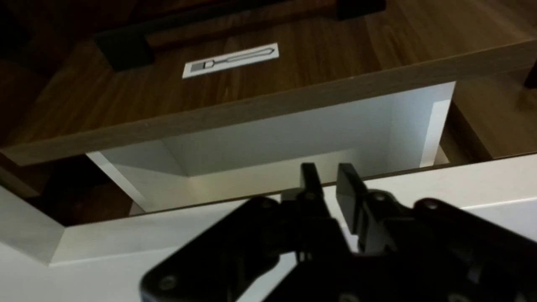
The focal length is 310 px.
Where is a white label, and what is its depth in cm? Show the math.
Pixel: (230, 61)
Endpoints: (183, 71), (278, 50)
Size in the image = sqrt((278 - 183)^2 + (71 - 50)^2) = 97 px
True size ≈ 7.3 cm
Distance = focal length * true size / size in the image = 310 * 7.3 / 97 = 23.3 cm
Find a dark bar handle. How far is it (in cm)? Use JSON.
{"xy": [197, 17], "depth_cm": 22.2}
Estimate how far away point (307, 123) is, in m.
0.36
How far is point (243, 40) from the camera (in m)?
0.24
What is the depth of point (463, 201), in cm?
23.2
